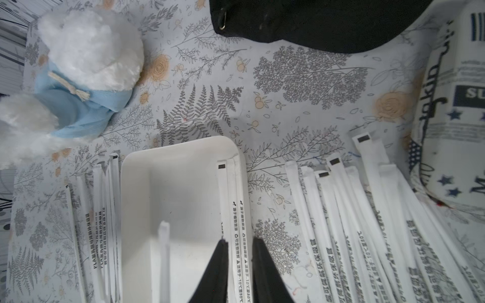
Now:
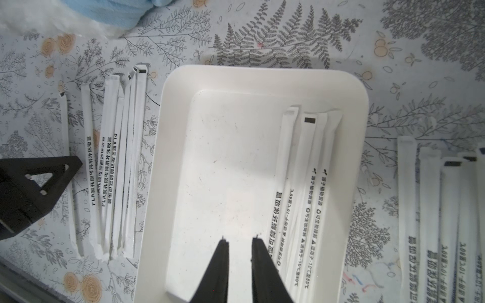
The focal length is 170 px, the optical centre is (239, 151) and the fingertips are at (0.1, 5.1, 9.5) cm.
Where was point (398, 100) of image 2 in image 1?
[279, 135]
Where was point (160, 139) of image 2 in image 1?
[127, 207]
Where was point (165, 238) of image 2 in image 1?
[144, 284]
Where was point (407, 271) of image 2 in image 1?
[317, 269]
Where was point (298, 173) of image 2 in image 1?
[224, 208]
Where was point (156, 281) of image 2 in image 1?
out of view
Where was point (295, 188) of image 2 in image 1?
[223, 221]
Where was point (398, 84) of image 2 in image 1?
[276, 124]
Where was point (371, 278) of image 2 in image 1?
[296, 281]
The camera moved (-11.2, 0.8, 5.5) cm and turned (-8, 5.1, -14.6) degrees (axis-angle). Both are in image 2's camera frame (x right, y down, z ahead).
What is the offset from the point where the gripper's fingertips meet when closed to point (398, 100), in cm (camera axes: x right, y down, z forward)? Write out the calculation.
Same point in image 1: (279, 135)
Lens distortion: small
Without the rotation = (279, 135) rotated by (8, -5.1, 14.6) degrees = (270, 120)
Parallax in x = 270 - 398 = -128 px
Pixels from centre = 270 - 239 = 31 px
Depth = (focal length * move right - pixels from centre * move ahead) / parallax = (170 * (-11.2) - 31 * 5.5) / (-128) = (-1904 - 170.5) / (-128) = -2074.5 / (-128) = 16.2 cm
Right of the camera: about 15.2 cm
Down from the camera: about -4.6 cm
From the fingertips = (right, down, depth) - fingertips = (15.2, -4.6, 16.2) - (0.1, 5.1, 9.5) = (15.1, -9.7, 6.7) cm
If I closed now, would that point be between the fingertips? no
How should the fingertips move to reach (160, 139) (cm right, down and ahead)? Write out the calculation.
Same point in image 1: (127, 207)
Lens distortion: small
Without the rotation = (127, 207) rotated by (8, -5.1, 14.6) degrees = (99, 152)
Parallax in x = 99 - 160 = -61 px
Pixels from centre = 99 - 239 = -140 px
Depth = (focal length * move right - pixels from centre * move ahead) / parallax = (170 * (-11.2) - (-140) * 5.5) / (-61) = (-1904 - (-770)) / (-61) = -1134 / (-61) = 18.6 cm
Right of the camera = (x - centre x) * depth / focal length = (160 - 239) * 18.6 / 170 = -8.6 cm
Down from the camera = (y - centre y) * depth / focal length = (139 - 151) * 18.6 / 170 = -1.3 cm
From the fingertips = (right, down, depth) - fingertips = (-8.6, -1.3, 18.6) - (0.1, 5.1, 9.5) = (-8.7, -6.4, 9.1) cm
If I closed now, would that point be between the fingertips? no
